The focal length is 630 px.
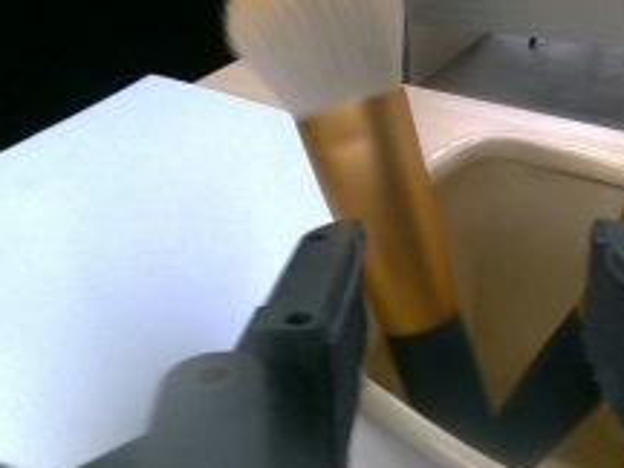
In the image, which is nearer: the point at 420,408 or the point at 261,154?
the point at 420,408

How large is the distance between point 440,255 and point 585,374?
3.5cm

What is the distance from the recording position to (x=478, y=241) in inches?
6.24

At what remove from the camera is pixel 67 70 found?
1235 millimetres

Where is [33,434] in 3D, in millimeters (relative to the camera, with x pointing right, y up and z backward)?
(-105, -77, -264)

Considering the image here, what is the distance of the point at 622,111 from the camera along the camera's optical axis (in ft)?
4.880

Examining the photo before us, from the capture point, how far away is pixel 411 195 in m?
0.118

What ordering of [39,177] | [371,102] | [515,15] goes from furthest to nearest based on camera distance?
[515,15] → [39,177] → [371,102]

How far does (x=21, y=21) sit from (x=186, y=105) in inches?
32.48

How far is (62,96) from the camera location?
4.082ft

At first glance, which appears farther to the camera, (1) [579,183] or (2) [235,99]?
(2) [235,99]

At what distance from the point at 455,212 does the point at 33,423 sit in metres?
0.201

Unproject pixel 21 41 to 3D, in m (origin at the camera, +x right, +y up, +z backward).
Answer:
(-0.486, 0.330, -1.170)

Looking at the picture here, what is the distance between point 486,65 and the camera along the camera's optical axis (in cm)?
187.9

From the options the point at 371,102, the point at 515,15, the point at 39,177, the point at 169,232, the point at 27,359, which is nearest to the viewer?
the point at 371,102

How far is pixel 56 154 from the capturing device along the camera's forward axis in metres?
0.469

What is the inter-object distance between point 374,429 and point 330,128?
5.7cm

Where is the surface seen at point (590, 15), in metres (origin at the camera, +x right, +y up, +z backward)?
(0.635, 0.501, -1.344)

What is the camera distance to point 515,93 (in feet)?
5.527

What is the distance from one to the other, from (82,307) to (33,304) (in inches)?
1.14

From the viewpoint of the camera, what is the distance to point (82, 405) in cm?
27.0

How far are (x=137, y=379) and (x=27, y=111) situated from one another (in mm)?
1074
